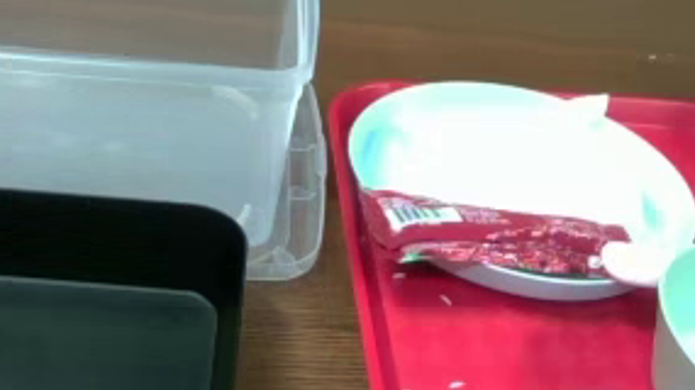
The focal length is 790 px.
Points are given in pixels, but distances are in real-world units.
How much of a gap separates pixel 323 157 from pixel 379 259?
0.08 m

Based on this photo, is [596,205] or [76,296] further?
[596,205]

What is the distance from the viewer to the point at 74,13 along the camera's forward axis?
459 mm

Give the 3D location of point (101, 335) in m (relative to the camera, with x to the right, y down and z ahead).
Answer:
(-0.099, 0.056, 0.323)

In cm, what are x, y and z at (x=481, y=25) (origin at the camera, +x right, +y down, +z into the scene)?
(10.7, -13.6, 62.4)

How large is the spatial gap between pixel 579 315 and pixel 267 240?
0.478 ft

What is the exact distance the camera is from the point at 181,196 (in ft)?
1.13

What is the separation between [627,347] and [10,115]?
0.911ft

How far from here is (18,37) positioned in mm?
466

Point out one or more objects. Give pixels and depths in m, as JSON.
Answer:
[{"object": "black tray", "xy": [69, 371], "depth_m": 0.306}, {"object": "wrapper", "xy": [496, 242], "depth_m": 0.359}]

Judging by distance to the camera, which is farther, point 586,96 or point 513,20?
point 513,20

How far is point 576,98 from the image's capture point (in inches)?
20.62

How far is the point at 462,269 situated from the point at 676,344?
99 mm

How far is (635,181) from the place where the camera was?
0.45 metres

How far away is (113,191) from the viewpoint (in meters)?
0.34

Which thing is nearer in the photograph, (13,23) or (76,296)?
(76,296)

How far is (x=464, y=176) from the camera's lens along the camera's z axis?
449 mm

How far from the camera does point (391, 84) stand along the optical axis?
19.77 inches
